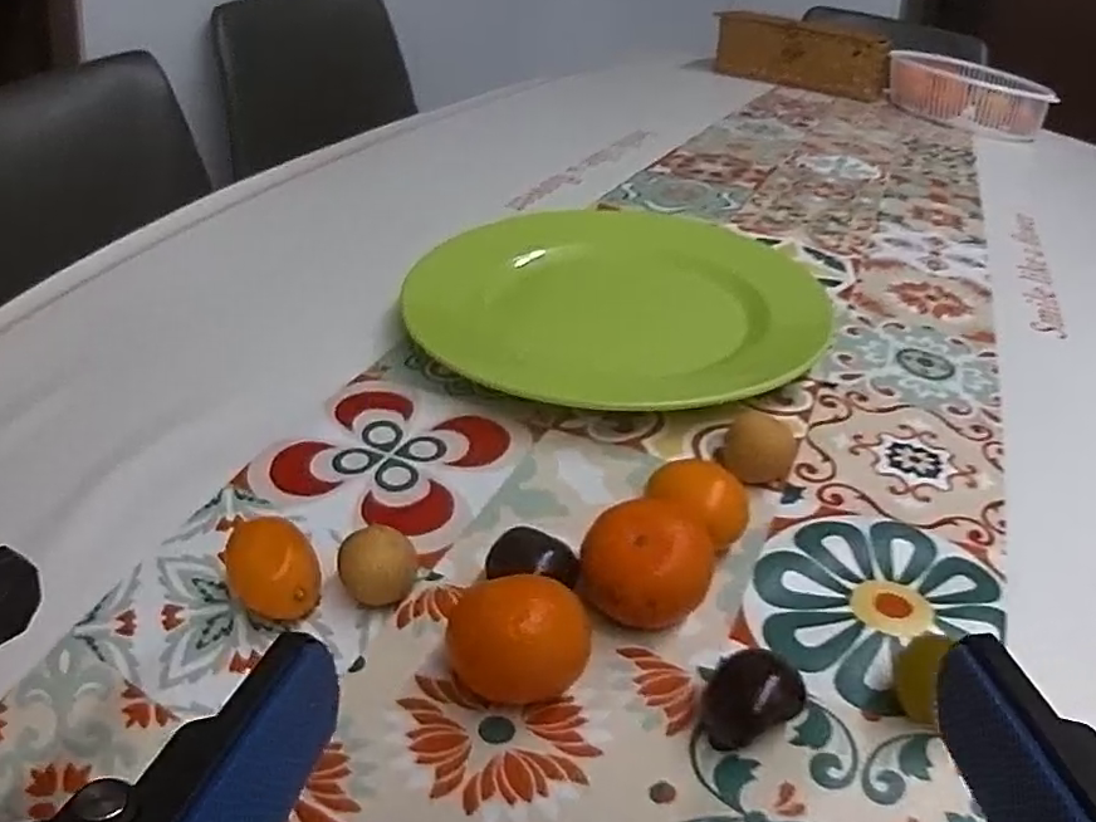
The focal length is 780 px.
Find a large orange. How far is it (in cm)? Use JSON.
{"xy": [650, 558], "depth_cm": 22.3}
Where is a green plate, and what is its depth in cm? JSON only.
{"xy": [580, 309], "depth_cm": 40.2}
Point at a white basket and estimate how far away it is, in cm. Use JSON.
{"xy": [937, 88], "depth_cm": 95.4}
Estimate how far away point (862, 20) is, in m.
1.270
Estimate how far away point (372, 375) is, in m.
0.347
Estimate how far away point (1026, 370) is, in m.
0.396
